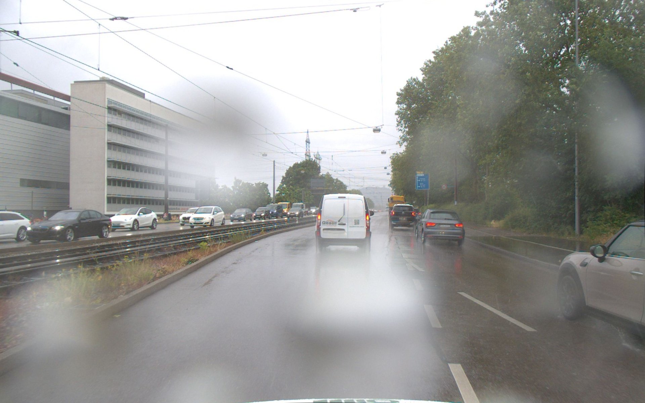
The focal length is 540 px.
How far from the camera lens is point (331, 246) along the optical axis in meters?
16.4

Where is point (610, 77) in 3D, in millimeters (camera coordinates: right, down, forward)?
(10501, -4273, 20152)

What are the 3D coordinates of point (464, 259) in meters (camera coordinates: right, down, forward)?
(5.35, 2.29, 21.23)

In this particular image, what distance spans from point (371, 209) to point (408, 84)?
40.0m

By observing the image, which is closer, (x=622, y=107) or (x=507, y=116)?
(x=622, y=107)

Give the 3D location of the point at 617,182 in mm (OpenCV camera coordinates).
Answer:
(11000, -571, 20562)

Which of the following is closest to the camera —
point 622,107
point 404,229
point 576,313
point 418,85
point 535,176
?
point 576,313

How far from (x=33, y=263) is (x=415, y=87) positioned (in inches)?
1702

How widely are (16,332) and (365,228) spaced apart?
443 inches

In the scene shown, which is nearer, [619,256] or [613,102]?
[619,256]

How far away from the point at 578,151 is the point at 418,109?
30500 millimetres

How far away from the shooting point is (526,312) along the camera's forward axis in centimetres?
809

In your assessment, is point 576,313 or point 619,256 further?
point 576,313

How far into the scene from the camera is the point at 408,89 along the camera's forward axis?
55.3 m

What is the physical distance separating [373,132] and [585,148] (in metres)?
26.0

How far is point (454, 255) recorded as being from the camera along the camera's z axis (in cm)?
2114

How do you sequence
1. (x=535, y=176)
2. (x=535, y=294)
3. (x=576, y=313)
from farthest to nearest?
(x=535, y=176), (x=535, y=294), (x=576, y=313)

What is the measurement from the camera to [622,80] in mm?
20007

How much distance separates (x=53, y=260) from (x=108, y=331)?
47.3ft

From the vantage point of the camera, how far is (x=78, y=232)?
25276 millimetres

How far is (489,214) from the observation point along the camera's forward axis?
42.4 metres

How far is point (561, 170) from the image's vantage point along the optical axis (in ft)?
83.0

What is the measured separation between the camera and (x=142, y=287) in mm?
9777
